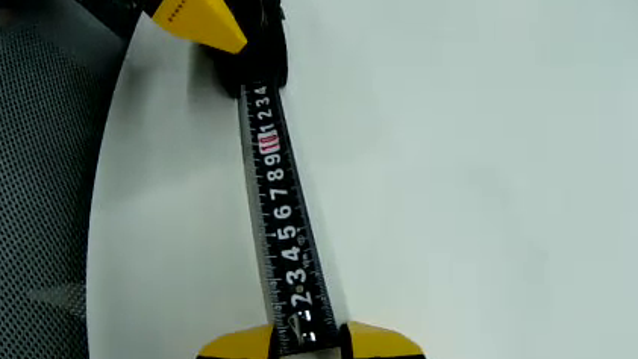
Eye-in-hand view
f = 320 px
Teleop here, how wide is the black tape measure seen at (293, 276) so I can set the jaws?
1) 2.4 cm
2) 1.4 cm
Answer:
1
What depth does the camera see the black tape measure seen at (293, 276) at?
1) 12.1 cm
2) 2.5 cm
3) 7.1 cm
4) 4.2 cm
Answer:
1
